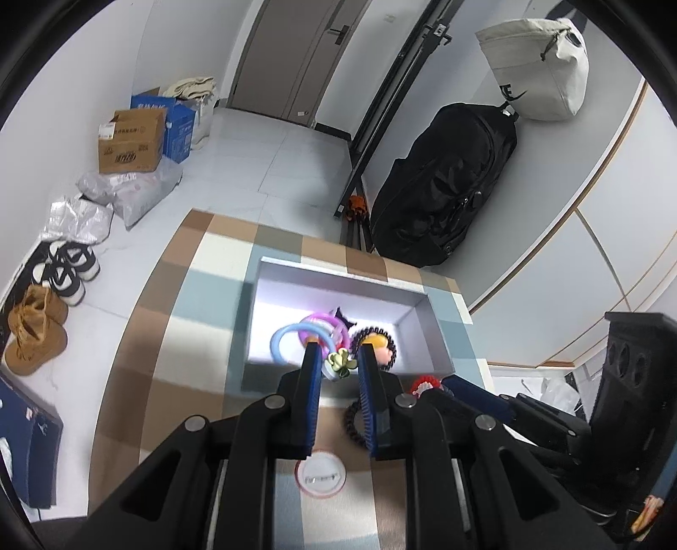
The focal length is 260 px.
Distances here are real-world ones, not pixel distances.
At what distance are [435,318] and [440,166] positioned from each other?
36.0 cm

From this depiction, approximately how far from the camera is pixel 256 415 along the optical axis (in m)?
0.071

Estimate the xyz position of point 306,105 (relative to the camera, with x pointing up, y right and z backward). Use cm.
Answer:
(165.5, -28.9, -193.4)

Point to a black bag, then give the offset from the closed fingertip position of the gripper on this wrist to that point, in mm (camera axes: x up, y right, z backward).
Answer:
(444, 182), offset (245, 213, -327)

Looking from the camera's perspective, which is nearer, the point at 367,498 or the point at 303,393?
the point at 303,393

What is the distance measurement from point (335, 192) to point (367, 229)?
382mm

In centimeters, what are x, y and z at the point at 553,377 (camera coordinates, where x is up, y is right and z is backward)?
(-52.9, 128.1, -108.8)

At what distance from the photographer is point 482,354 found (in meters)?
0.340

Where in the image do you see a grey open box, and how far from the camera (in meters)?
(427, 339), 0.258 meters

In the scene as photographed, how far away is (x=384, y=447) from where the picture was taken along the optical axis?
67 mm

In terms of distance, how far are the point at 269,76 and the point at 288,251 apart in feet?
7.655

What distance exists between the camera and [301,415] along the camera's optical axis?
0.246 feet

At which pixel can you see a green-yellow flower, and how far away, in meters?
[339,363], 0.122 meters

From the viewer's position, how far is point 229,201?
3.296 feet

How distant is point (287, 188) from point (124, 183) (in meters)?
0.798

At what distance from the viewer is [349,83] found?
1776 mm

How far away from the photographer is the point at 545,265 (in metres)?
0.421

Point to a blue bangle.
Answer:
(282,343)

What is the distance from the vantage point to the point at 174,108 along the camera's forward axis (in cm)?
79.5

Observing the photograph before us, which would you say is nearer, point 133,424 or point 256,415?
point 256,415

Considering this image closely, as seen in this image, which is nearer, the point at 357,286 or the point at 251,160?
the point at 357,286
